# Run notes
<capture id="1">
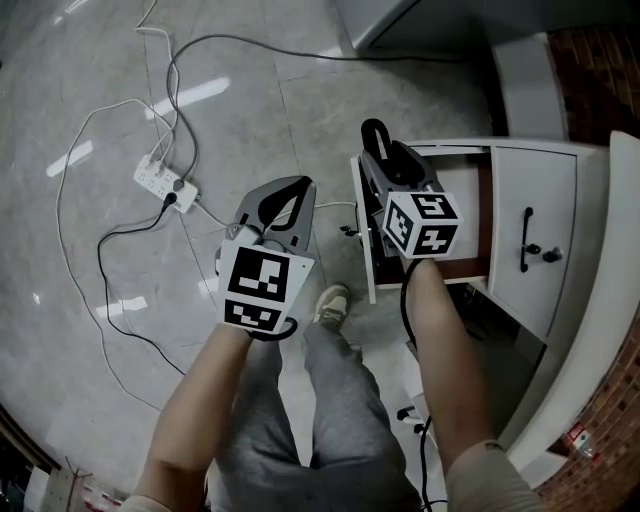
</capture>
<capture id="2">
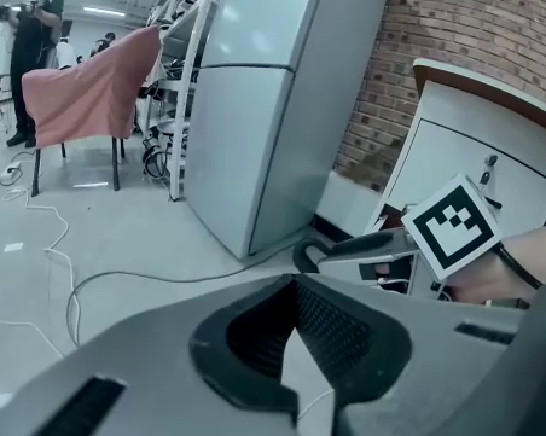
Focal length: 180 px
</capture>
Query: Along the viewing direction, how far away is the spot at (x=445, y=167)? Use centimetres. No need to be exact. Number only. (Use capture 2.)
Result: 25
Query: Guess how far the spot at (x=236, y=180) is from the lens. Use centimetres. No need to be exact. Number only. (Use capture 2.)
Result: 58
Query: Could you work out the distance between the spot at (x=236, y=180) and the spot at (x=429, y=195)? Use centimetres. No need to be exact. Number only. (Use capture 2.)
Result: 53
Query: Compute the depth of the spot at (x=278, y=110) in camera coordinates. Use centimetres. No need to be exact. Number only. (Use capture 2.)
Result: 42
